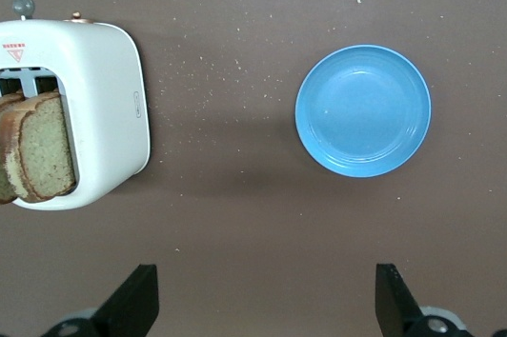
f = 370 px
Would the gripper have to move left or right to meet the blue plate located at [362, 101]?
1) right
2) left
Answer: 1) right
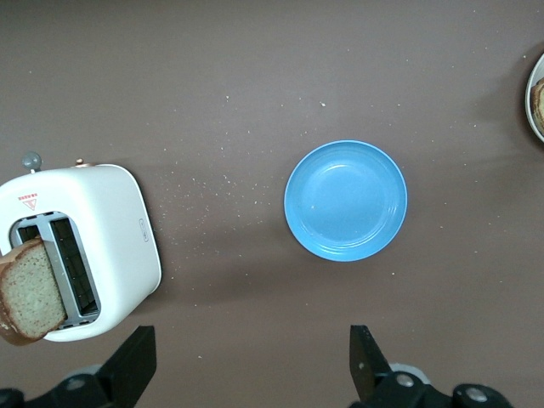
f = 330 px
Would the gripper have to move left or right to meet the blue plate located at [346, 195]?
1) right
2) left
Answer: 1) right
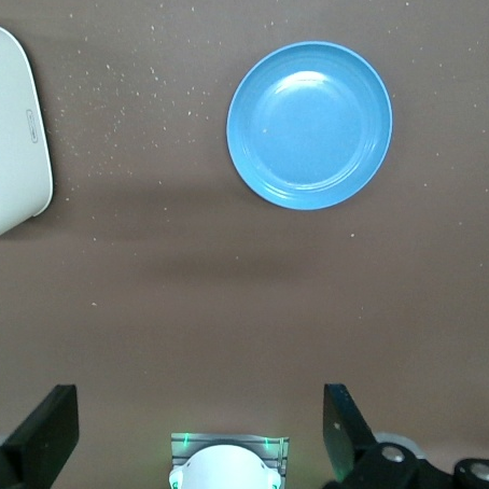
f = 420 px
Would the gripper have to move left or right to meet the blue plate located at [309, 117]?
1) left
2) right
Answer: 2) right
